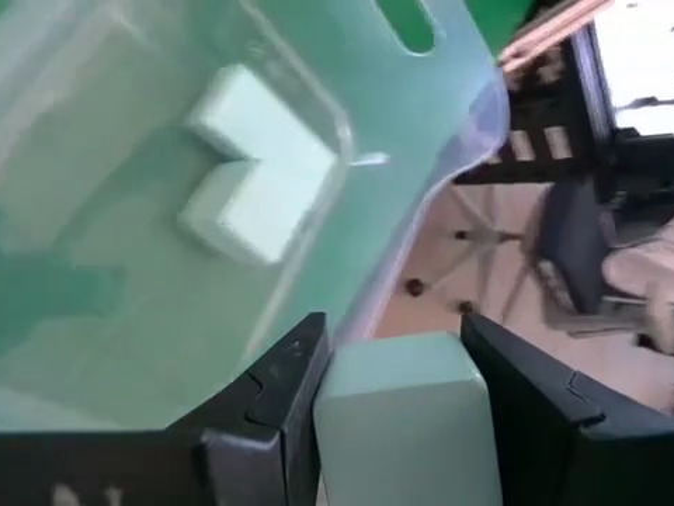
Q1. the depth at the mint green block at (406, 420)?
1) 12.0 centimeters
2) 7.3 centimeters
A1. 2

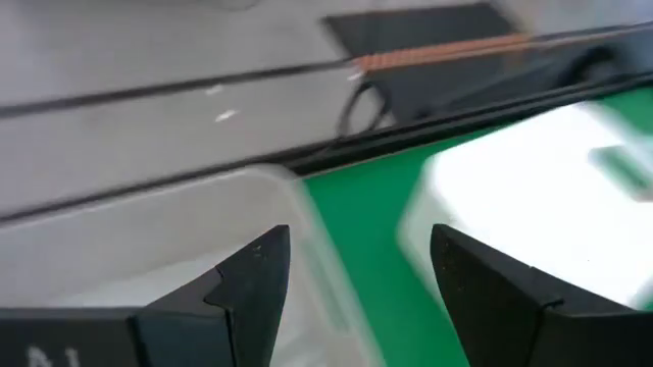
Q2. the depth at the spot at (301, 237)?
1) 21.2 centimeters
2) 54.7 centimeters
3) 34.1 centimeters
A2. 1

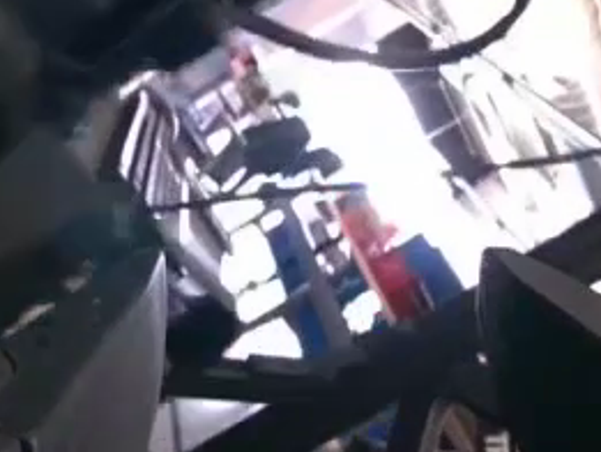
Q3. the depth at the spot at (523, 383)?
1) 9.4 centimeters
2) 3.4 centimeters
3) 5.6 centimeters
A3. 1

